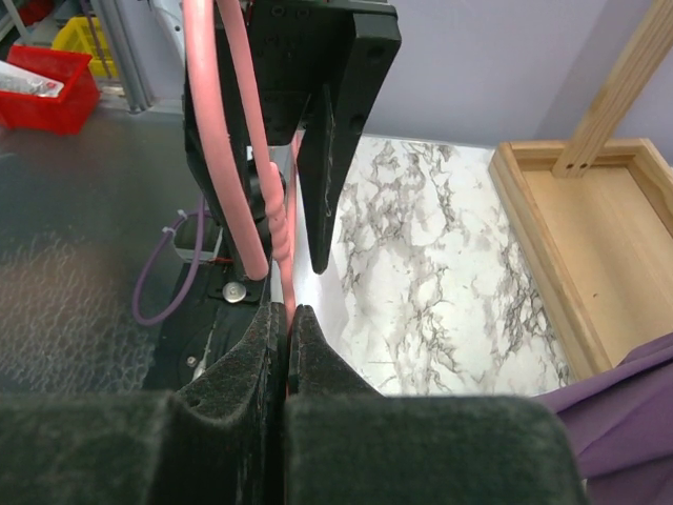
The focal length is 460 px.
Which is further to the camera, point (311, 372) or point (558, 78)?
point (558, 78)

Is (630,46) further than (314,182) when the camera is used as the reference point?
Yes

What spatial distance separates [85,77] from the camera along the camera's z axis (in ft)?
2.374

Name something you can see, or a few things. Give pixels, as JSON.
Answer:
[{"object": "pink wire", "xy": [222, 158]}]

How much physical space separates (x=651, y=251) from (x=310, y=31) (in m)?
0.650

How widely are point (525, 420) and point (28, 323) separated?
0.643 m

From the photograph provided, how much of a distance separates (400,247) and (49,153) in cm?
57.8

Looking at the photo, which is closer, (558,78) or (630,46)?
(630,46)

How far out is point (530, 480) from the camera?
0.100 feet

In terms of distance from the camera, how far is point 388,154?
74.7 centimetres

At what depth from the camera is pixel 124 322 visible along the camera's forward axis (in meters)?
0.545

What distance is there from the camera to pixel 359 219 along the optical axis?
0.664 metres

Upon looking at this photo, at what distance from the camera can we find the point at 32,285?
567 mm

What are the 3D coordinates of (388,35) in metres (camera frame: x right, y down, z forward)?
(0.020, -0.085, 0.180)

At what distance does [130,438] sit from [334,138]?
18.9 cm

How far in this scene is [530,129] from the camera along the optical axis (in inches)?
30.83

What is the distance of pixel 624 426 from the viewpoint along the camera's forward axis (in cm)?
25.9

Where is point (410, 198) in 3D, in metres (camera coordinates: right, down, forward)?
(0.110, -0.081, 0.693)
